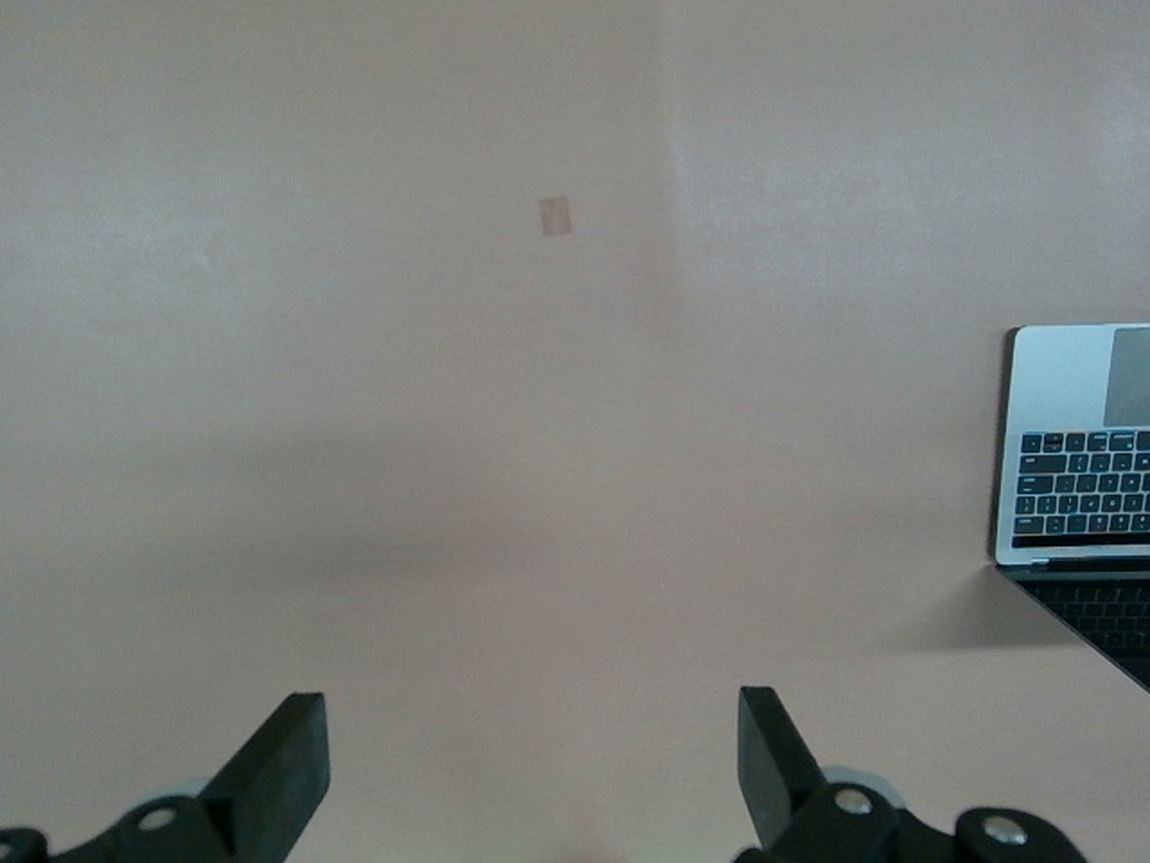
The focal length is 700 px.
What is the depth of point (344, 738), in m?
0.65
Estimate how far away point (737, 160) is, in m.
0.56
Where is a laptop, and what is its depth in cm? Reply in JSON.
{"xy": [1071, 516], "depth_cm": 60.6}
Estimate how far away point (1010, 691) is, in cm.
64.3
